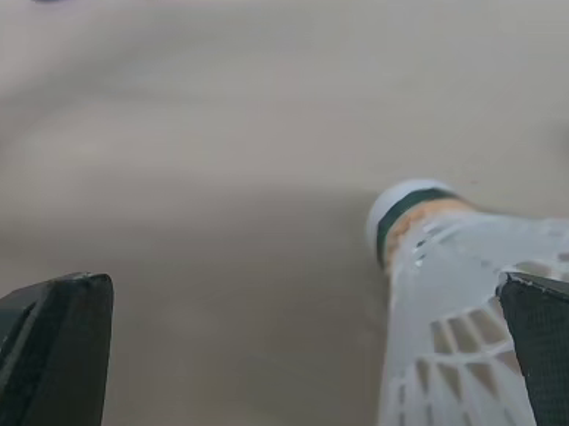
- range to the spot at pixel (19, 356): 6 cm.
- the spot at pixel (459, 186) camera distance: 17 cm.
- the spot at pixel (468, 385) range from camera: 12 cm.
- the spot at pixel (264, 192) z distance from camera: 18 cm.
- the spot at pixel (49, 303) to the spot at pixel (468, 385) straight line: 9 cm.
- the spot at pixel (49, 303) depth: 7 cm.
